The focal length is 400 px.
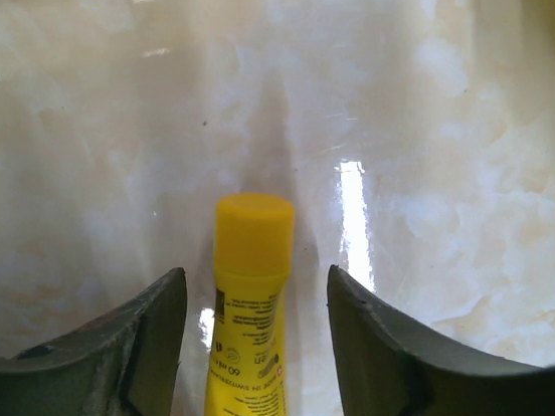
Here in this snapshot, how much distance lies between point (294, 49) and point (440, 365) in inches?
4.92

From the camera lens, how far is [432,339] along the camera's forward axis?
3.25 inches

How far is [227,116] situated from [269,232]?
5.2cm

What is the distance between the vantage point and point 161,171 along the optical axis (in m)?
0.156

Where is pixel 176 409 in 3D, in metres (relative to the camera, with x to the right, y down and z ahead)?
(-0.045, 0.091, 0.172)

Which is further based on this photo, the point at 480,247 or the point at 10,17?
the point at 480,247

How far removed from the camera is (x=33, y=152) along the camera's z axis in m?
0.151

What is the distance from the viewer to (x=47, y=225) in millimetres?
155

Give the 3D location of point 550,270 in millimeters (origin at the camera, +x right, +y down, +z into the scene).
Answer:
(121, 28, 175)

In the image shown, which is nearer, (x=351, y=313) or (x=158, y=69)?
(x=351, y=313)

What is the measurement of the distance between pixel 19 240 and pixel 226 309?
0.091 metres

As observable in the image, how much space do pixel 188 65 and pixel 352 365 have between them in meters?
0.120

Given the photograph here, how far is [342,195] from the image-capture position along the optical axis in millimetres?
162

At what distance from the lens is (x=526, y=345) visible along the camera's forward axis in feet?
0.589

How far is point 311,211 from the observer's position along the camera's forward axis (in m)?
0.163

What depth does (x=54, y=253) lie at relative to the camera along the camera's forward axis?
0.517 feet

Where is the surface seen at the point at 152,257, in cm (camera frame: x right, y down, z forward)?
(-5.2, 2.1, 16.1)

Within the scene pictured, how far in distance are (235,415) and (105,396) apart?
9.2 centimetres

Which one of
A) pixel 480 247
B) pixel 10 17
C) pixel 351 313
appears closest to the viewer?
pixel 351 313

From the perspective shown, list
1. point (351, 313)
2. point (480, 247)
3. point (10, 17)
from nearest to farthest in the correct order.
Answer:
point (351, 313) < point (10, 17) < point (480, 247)

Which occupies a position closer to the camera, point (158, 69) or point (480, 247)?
point (158, 69)

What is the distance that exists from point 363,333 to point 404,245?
0.084 m

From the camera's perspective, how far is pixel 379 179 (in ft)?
0.533
